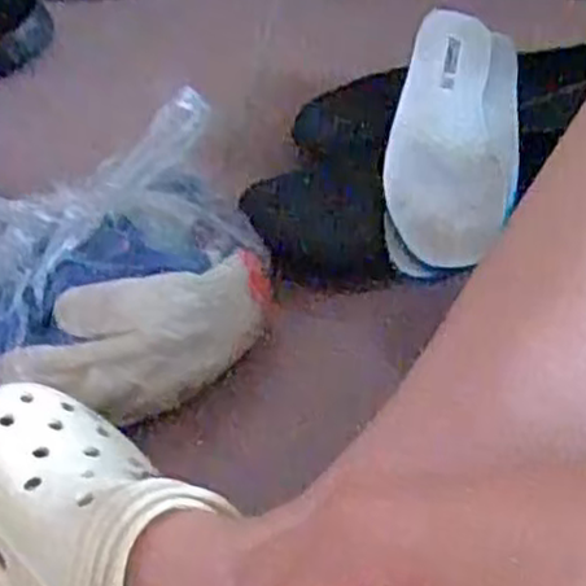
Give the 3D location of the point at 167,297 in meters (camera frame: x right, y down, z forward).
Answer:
(-0.070, 0.003, 0.511)

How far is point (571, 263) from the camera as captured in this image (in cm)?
41.4

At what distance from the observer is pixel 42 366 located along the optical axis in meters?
0.51

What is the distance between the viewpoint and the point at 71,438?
46.5 cm

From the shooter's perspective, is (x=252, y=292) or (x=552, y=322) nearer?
(x=552, y=322)

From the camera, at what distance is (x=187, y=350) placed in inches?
20.55

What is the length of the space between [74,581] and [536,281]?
0.812ft

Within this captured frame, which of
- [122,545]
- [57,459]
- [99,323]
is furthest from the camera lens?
[99,323]

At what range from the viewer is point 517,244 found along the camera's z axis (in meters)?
0.42

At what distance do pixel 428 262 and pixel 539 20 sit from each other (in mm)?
442

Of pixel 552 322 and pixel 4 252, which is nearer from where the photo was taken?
pixel 552 322

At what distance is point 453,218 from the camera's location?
58.3cm

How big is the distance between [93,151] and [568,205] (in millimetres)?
552

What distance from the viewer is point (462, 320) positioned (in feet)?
1.37

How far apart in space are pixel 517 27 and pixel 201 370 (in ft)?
1.81

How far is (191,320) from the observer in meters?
0.51

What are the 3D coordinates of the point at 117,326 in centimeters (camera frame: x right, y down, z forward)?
(-9.7, 1.9, 50.7)

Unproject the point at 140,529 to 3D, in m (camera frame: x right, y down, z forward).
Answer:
(-0.068, 0.106, 0.400)

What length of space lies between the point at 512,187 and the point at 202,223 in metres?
0.20

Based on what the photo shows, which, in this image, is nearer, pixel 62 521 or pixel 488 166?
pixel 62 521

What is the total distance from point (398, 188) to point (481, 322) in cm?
19.3

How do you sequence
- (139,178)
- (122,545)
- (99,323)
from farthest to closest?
(139,178) > (99,323) > (122,545)

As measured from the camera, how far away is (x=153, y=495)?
1.337ft
